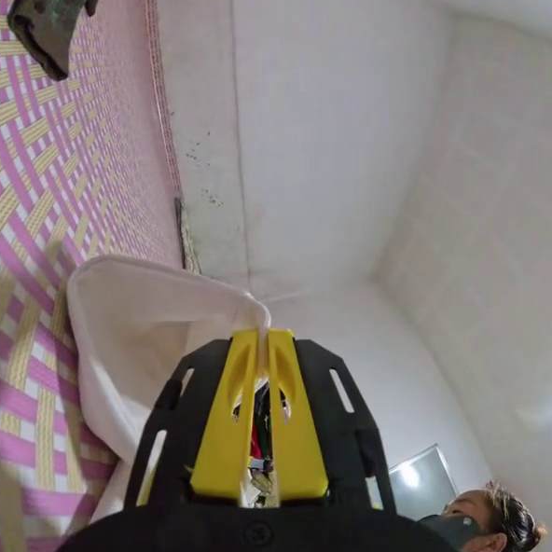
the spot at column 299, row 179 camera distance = 7.2 feet
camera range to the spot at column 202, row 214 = 7.0 feet
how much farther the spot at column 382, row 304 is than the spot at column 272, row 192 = 2.8 feet
